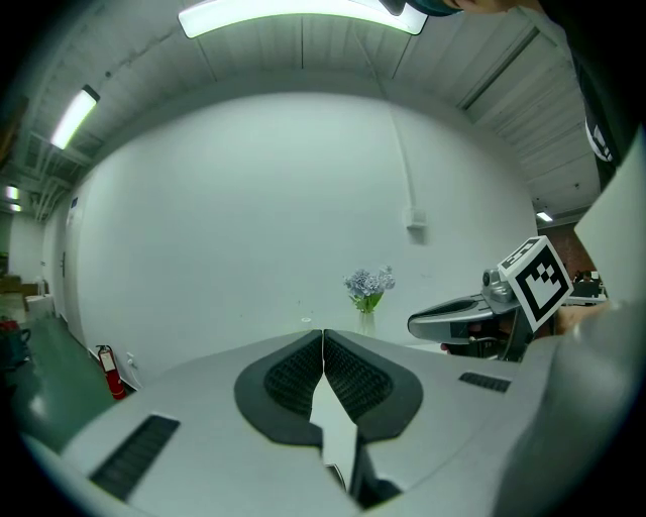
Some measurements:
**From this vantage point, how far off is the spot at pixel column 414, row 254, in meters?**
0.649 m

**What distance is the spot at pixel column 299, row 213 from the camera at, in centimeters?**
63.4 cm

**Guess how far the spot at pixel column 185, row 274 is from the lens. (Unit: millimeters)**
584 mm

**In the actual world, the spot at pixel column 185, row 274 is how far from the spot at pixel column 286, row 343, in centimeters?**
81.4 cm

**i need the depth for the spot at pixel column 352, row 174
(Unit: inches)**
26.1 in

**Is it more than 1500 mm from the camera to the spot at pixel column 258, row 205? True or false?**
false

